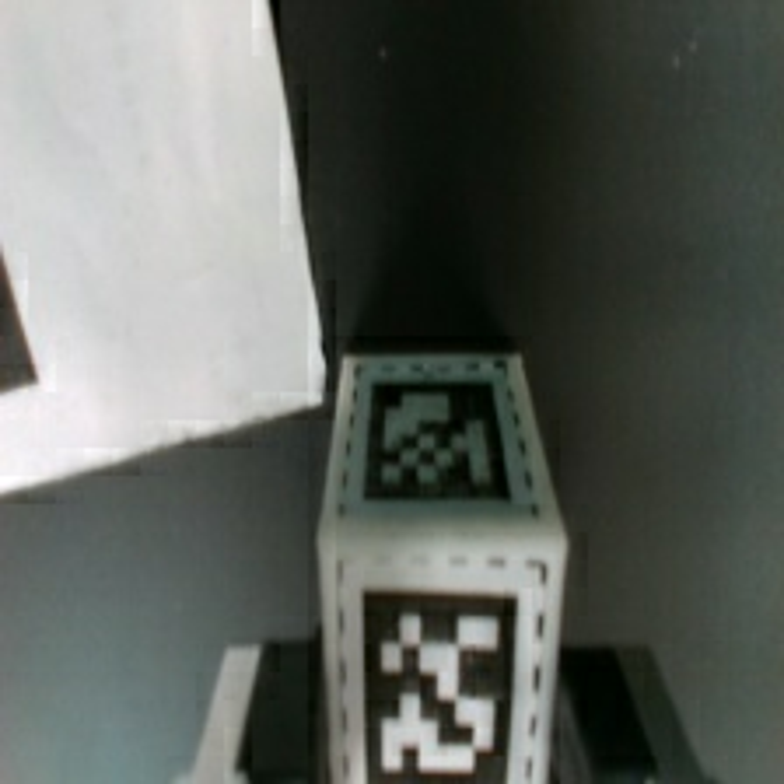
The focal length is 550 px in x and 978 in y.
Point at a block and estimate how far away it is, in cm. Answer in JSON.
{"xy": [442, 582], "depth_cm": 7.1}
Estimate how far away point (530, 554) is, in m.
0.070
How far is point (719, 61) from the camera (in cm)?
8.6
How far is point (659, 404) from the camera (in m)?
0.100
